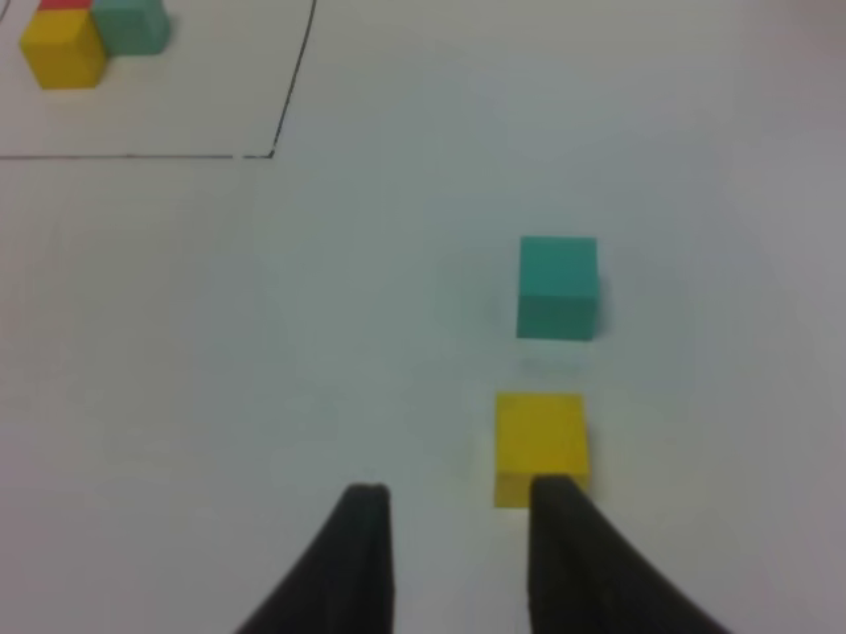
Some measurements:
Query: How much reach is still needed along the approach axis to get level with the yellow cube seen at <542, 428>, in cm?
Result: 21.6 centimetres.
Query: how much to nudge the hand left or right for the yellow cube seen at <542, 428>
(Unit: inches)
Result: Right 2.2 inches.
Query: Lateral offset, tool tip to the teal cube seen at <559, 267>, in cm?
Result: Right 7.6 centimetres.
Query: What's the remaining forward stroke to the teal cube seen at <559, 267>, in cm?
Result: 29.2 centimetres.
